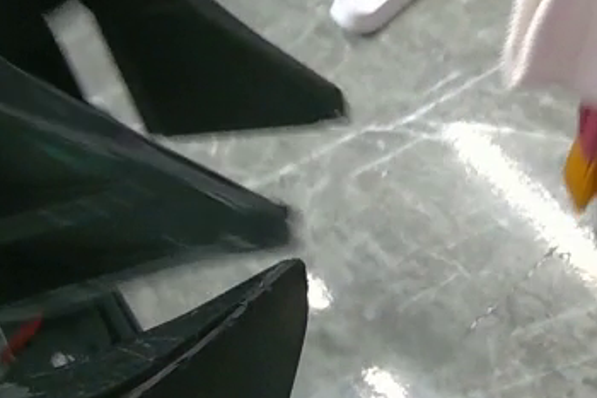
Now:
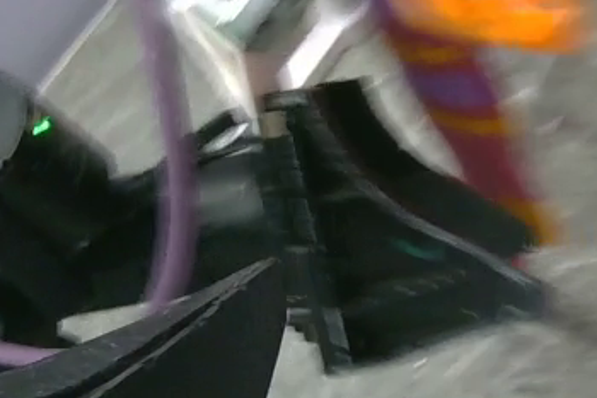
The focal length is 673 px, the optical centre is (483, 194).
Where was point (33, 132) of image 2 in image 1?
moved
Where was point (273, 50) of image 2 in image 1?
moved
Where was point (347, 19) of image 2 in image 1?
out of view
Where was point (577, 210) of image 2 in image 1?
out of view
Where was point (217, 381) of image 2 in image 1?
on the gripper
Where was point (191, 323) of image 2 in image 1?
on the gripper
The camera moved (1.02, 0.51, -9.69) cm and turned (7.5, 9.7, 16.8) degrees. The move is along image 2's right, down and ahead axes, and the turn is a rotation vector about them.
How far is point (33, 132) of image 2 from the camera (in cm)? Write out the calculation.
In image 1: it moved, so can't triangulate
Depth by eye ≈ 21.1 cm
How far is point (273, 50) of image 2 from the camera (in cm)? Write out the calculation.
In image 1: it moved, so can't triangulate
Depth by eye ≈ 25.5 cm
